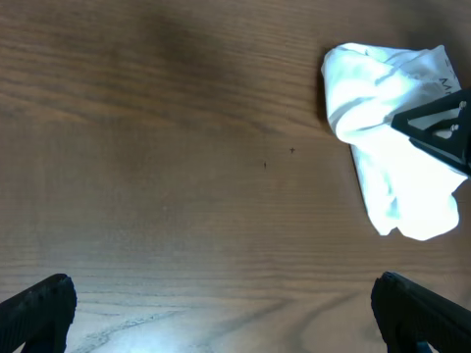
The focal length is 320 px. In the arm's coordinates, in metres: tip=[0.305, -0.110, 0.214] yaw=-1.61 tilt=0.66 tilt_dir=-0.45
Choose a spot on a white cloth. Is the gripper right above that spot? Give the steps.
White cloth: at (383, 79)
Spot straight below the gripper: (154, 243)
Gap right in the picture ≈ 0.228 m
Gap up in the picture ≈ 0.174 m
Picture right, in the arm's axes = (cos(yaw), sin(yaw)) = (cos(-1.61), sin(-1.61)) = (-0.039, -0.999)
Picture up, in the arm's axes = (-sin(yaw), cos(yaw)) = (0.999, -0.039)
Move = gap right × picture right + gap up × picture up = 0.228 × (-0.039, -0.999) + 0.174 × (0.999, -0.039) = (0.165, -0.235) m
Target = tip + move = (0.305, -0.110) + (0.165, -0.235) = (0.470, -0.345) m
Length of the move = √(0.165² + (-0.235)²) = 0.287 m
Lined up (within 0.02 m)? 0.287 ≥ 0.02, so no
